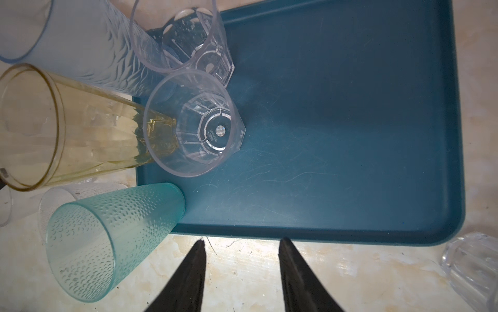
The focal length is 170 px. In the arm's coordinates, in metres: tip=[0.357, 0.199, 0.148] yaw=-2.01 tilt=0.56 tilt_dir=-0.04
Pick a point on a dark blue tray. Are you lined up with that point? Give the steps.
Dark blue tray: at (345, 168)
Going straight down, the gripper lands at: (268, 198)
Gap right in the picture ≈ 0.090 m
Gap up in the picture ≈ 0.038 m
Picture right, in the arm's axes = (cos(yaw), sin(yaw)) = (cos(-2.01), sin(-2.01)) = (-0.425, -0.905)
Picture up, in the arm's axes = (-sin(yaw), cos(yaw)) = (0.905, -0.425)
Move = gap right × picture right + gap up × picture up = 0.090 × (-0.425, -0.905) + 0.038 × (0.905, -0.425) = (-0.004, -0.098) m
Goal = tip + move = (0.357, 0.199) + (-0.004, -0.098) = (0.353, 0.101) m
Length of the move = √((-0.004)² + (-0.098)²) = 0.098 m
Lined up (within 0.02 m)? 0.098 ≥ 0.02, so no
